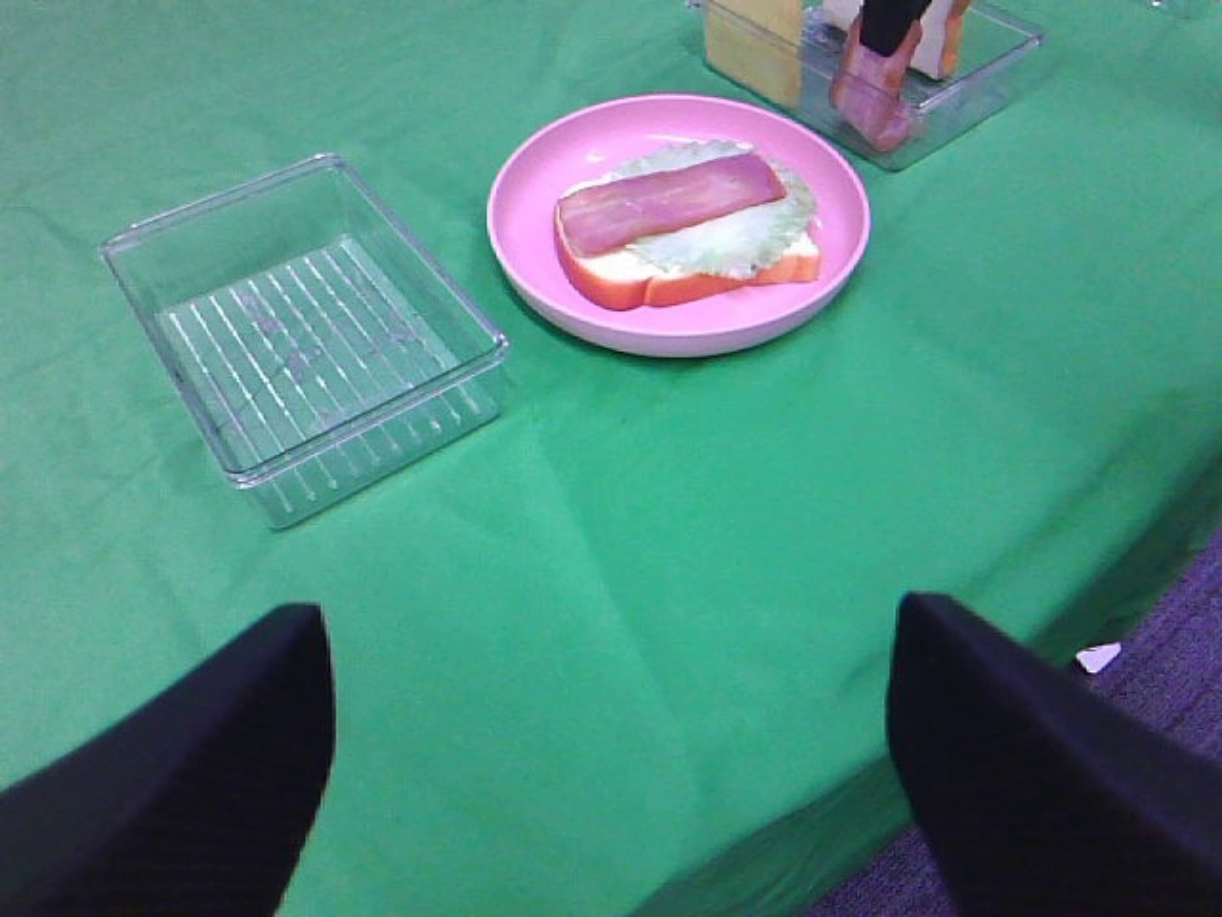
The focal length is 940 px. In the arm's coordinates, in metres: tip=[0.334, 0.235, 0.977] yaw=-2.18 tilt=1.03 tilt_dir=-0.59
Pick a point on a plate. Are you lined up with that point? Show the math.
Plate: at (535, 268)
Where the gripper would land if lowered straight down: below the image
Offset right in the image ≈ -0.039 m
Offset up in the image ≈ 0.340 m
Image right, in the arm's axes = (cos(yaw), sin(yaw)) = (cos(-2.18), sin(-2.18)) = (-0.572, -0.820)
Image up, in the arm's axes = (-sin(yaw), cos(yaw)) = (0.820, -0.572)
Move = offset right × image right + offset up × image up = -0.039 × (-0.572, -0.820) + 0.340 × (0.820, -0.572) = (0.301, -0.162) m
Goal = tip + move = (0.334, 0.235) + (0.301, -0.162) = (0.635, 0.073) m
Length of the move = √(0.301² + (-0.162)²) = 0.342 m
Lined up (within 0.02 m)? 0.342 ≥ 0.02, so no
